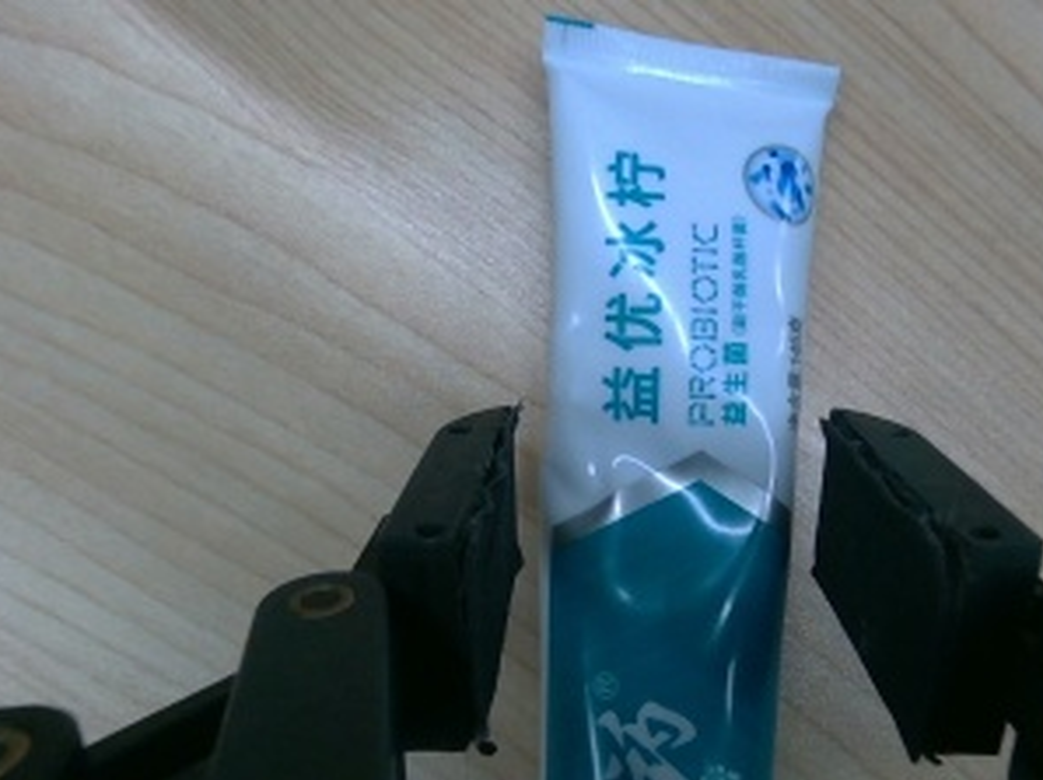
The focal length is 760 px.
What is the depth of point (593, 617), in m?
0.103
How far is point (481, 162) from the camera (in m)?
0.121
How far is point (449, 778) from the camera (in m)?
0.119
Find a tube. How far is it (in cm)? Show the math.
Pixel: (687, 351)
Edges: (551, 428), (796, 428)
Span in the image = 796 - 551 = 245 px
Actual span ≈ 3.4 cm
Depth = focal length · actual span / span in the image = 760 · 3.4 / 245 = 10.5 cm
